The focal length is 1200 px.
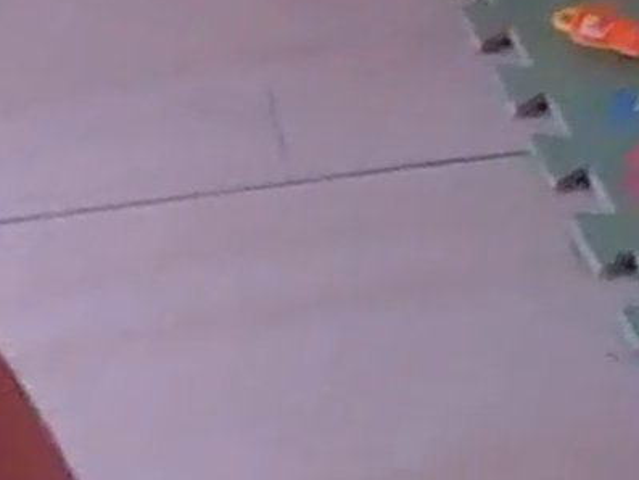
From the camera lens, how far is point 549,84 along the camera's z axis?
2.361ft

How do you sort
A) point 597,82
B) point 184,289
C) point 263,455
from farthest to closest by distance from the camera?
point 597,82 > point 184,289 > point 263,455

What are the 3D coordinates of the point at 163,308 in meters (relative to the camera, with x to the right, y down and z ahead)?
(-0.081, 0.036, 0.624)

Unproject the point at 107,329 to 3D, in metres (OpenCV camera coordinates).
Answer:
(-0.110, 0.046, 0.616)

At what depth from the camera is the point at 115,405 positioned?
592 mm

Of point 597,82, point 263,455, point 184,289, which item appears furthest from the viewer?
point 597,82

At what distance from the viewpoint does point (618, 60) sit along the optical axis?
715 mm

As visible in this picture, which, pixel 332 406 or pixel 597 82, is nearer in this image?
pixel 332 406

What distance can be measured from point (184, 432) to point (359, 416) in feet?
0.278

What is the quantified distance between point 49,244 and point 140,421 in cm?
12.6

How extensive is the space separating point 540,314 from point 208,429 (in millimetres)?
173

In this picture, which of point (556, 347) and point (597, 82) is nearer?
point (556, 347)

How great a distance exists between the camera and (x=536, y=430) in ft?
1.826

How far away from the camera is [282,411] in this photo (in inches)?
22.94

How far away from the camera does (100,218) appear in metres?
0.660

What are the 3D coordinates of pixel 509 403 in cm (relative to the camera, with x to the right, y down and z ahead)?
(8.8, 7.6, 56.6)

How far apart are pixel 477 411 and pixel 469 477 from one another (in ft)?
0.117

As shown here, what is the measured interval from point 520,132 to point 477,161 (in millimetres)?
31

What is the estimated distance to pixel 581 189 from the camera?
26.30 inches

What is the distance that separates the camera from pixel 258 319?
617 mm

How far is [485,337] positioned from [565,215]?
9.7cm

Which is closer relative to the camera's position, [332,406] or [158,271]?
[332,406]

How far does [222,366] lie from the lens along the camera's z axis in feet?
1.972
